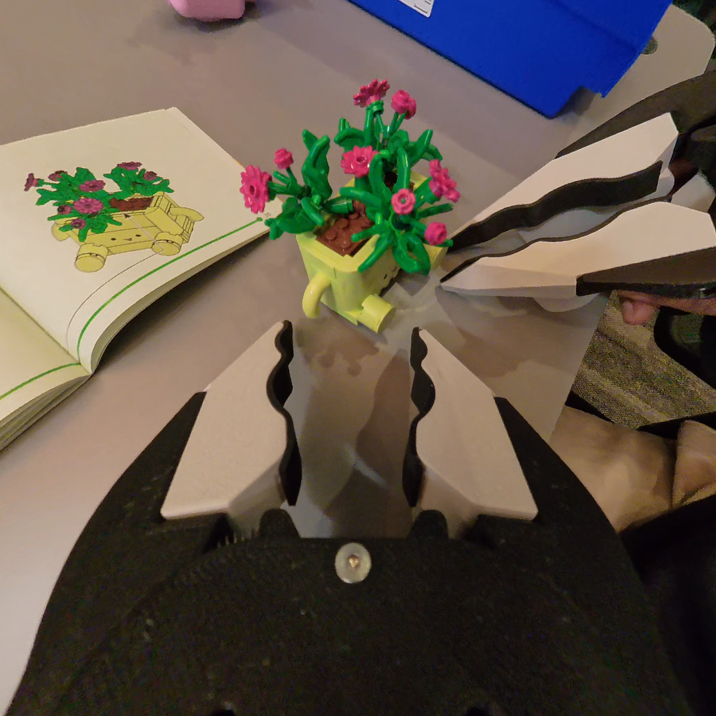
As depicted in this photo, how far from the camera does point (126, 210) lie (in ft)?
0.473

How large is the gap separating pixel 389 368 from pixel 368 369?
1.1 centimetres

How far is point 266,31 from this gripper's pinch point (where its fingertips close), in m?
0.227

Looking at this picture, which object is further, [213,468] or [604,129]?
[604,129]

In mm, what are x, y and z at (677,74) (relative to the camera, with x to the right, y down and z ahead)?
(273, -242, 256)

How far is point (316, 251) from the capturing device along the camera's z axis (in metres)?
0.123

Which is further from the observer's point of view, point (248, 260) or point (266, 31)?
point (266, 31)

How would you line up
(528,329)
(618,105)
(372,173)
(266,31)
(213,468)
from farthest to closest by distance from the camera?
(618,105) → (266,31) → (528,329) → (372,173) → (213,468)

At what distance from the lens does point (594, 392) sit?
92.0 centimetres

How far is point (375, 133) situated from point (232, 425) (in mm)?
120

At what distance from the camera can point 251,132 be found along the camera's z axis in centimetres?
18.6

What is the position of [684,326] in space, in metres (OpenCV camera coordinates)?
(0.238, -0.023, 0.220)

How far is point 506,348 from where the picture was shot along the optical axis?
6.78 inches

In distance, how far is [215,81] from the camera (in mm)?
192

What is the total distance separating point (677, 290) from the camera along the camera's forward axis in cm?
11.0

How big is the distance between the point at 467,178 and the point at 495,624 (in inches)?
8.97

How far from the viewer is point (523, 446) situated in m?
0.076

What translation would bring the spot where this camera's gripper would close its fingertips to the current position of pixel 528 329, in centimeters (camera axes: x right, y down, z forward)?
(10.0, -0.2, 2.4)

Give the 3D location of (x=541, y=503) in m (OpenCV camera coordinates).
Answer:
(0.039, 0.031, 0.063)

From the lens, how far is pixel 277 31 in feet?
0.687

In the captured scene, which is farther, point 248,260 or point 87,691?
point 248,260

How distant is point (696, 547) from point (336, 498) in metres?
0.203

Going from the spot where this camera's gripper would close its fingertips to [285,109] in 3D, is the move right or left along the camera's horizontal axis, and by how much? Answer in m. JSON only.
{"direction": "left", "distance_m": 0.047}

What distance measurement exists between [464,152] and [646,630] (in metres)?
0.242

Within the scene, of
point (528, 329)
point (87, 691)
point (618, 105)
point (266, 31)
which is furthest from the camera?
point (618, 105)

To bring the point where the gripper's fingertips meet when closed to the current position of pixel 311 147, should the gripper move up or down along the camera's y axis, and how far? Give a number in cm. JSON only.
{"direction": "up", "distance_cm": 6.8}

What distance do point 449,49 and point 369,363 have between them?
24.1cm
